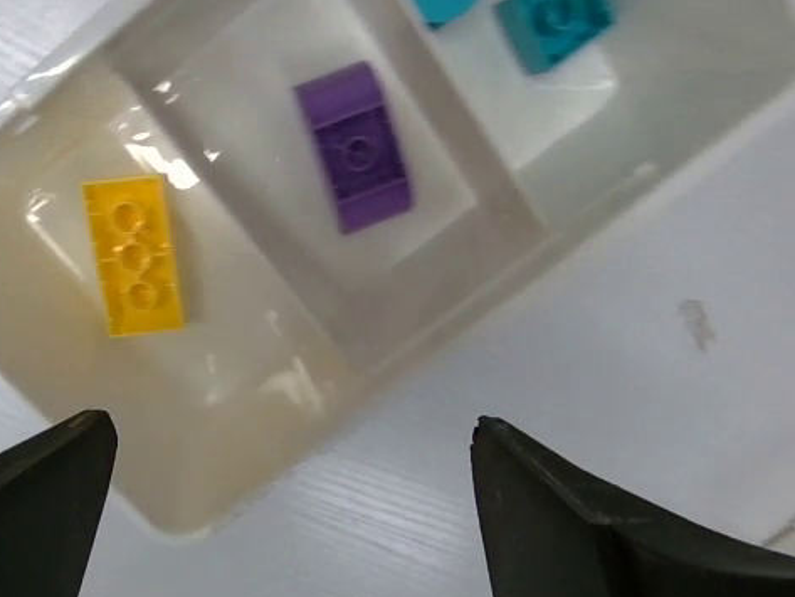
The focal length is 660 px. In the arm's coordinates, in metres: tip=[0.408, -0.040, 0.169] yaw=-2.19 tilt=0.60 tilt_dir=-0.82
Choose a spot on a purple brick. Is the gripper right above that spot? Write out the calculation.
Purple brick: pixel (342, 105)
Spot straight below the gripper: (254, 292)
Error right in the image ≈ 0.034 m
Error up in the image ≈ 0.078 m
Image right, in the arm's axes = (cos(yaw), sin(yaw)) = (cos(-2.19), sin(-2.19)) = (-0.580, -0.814)
Image up, in the arm's axes = (-sin(yaw), cos(yaw)) = (0.814, -0.580)
Move = error right × image right + error up × image up = 0.034 × (-0.580, -0.814) + 0.078 × (0.814, -0.580) = (0.044, -0.073) m
Goal = tip + move = (0.408, -0.040) + (0.044, -0.073) = (0.452, -0.113) m
Length of the move = √(0.044² + (-0.073)²) = 0.085 m
Lined up (within 0.02 m)? 0.085 ≥ 0.02, so no
